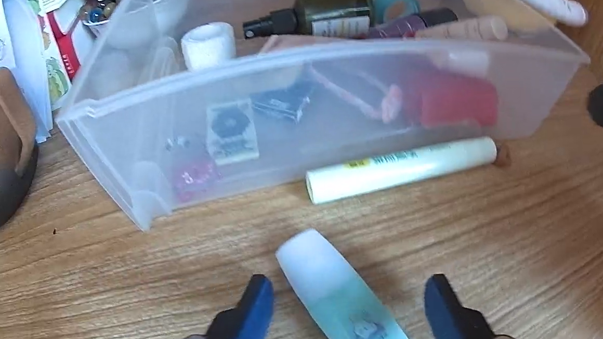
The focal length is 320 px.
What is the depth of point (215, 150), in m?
0.119
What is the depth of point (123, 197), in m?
0.115
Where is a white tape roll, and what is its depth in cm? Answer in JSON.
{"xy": [208, 46], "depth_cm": 18.3}
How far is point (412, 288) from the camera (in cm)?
13.5
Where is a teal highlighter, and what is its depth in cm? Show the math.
Pixel: (353, 318)
Edges: (322, 331), (371, 290)
Size in the image = √((371 − 322)² + (331 − 290)²) = 64 px
Physical size ≈ 2.4 cm
Distance = focal length × physical size ÷ size in the image = 320 × 2.4 ÷ 64 = 12.0 cm
